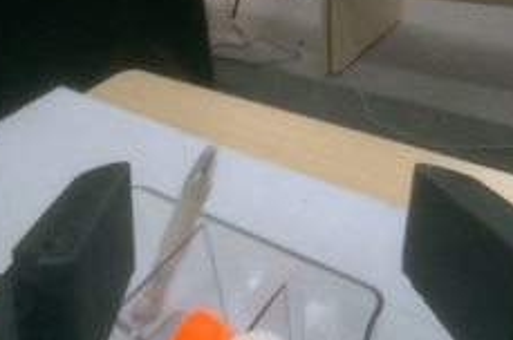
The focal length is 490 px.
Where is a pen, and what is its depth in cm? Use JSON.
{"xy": [198, 184], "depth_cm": 20.3}
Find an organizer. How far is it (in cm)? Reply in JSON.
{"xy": [240, 278], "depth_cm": 22.2}
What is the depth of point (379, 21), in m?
2.019
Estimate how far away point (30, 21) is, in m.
1.000
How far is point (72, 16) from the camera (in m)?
1.090
